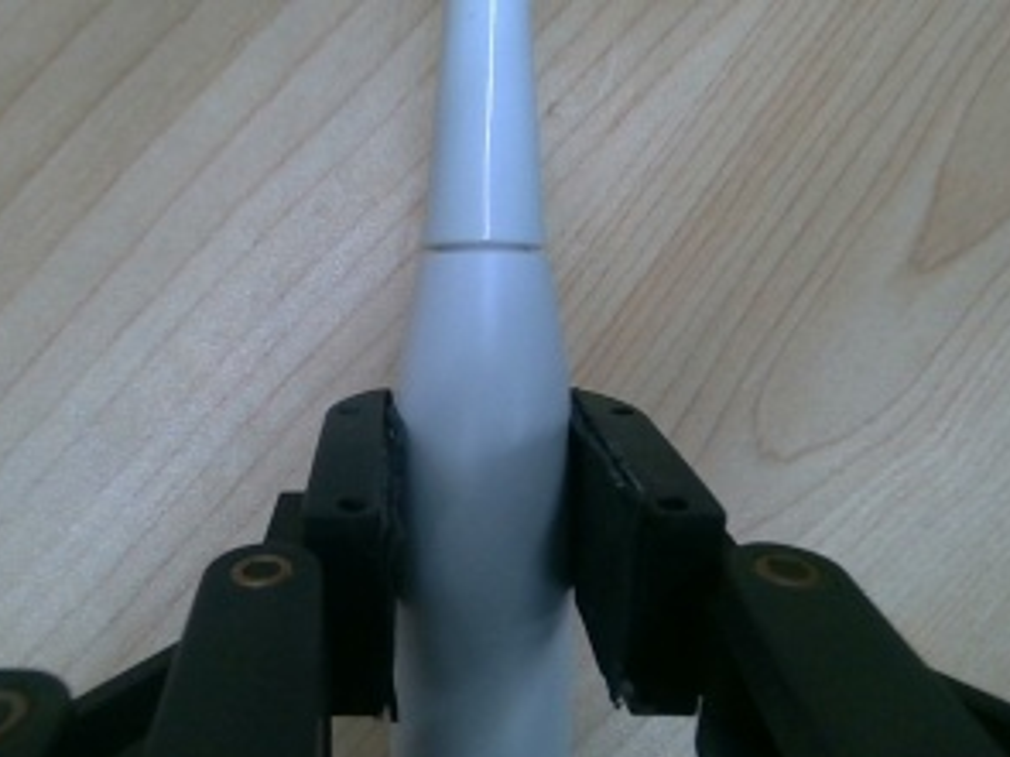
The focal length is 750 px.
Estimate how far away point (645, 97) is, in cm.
12.7
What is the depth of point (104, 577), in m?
0.124
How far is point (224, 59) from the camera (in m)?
0.124
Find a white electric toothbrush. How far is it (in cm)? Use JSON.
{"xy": [481, 426], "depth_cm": 9.2}
